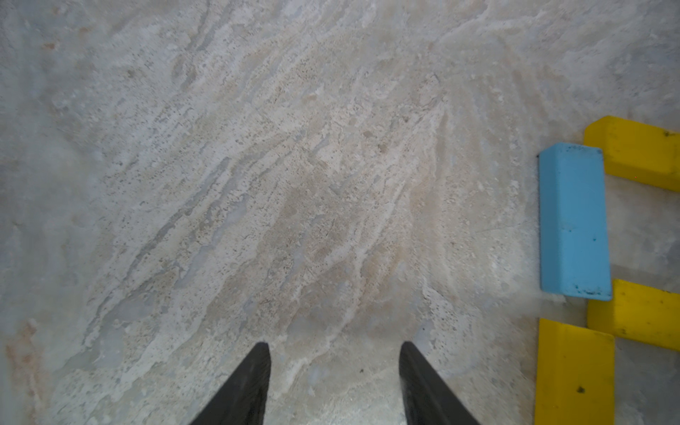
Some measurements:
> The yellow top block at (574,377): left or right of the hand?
right
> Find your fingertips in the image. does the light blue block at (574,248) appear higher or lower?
higher
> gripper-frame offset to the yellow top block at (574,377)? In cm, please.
right: 12.8, then down: 4.1, then forward: 1.5
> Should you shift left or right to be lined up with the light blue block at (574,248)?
right
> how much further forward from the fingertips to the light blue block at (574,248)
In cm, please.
5.3
